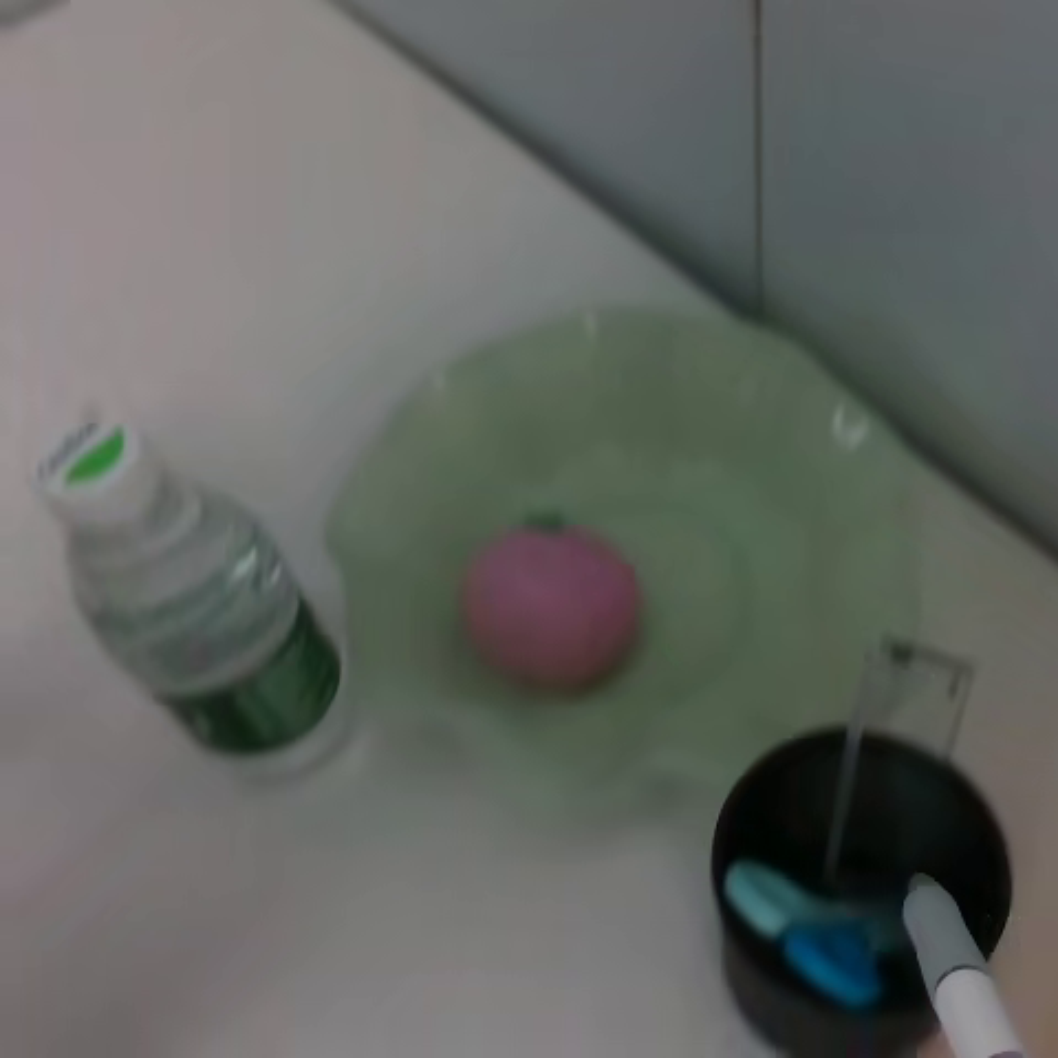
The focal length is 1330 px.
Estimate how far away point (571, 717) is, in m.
0.504
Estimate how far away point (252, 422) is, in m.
0.587
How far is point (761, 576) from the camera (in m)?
0.536
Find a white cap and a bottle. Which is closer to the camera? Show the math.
White cap: pixel (100, 479), depth ≈ 35.7 cm
Bottle: pixel (184, 589), depth ≈ 39.6 cm
Compare the depths: 35.7 < 39.6
Closer to the camera: white cap
